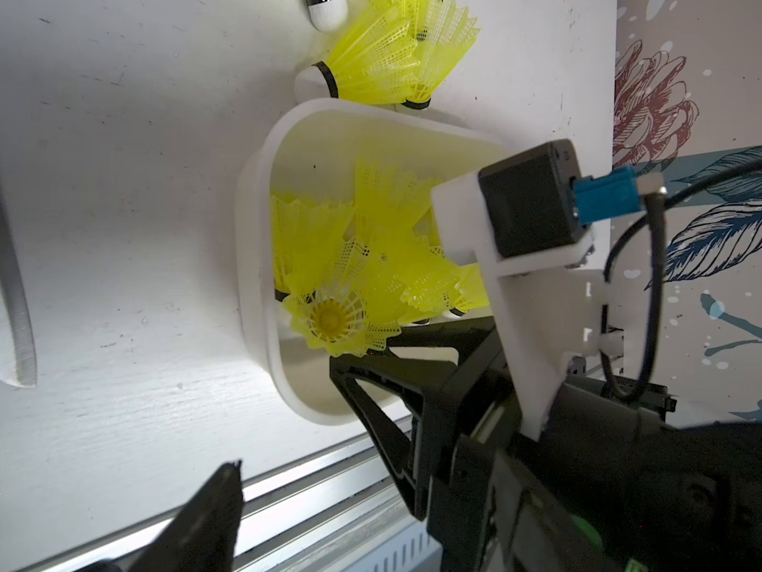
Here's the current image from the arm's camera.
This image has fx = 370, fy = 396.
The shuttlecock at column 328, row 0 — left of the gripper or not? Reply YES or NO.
YES
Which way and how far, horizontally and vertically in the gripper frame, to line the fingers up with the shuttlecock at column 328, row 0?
2.8 centimeters to the left and 12.3 centimeters up
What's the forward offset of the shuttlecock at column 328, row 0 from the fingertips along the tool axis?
21.6 centimeters
